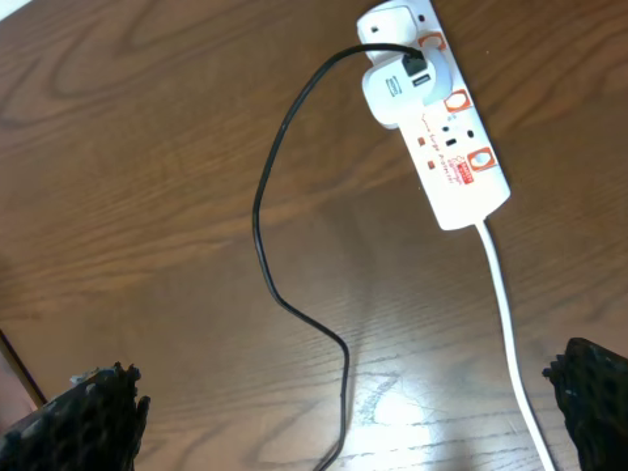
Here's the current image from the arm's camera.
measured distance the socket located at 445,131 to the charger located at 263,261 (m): 0.210
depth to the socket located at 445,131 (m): 0.359
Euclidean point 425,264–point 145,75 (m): 0.359
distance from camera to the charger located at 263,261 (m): 0.426
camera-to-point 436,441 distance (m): 0.402
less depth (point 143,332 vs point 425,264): point 425,264
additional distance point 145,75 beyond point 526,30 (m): 0.105
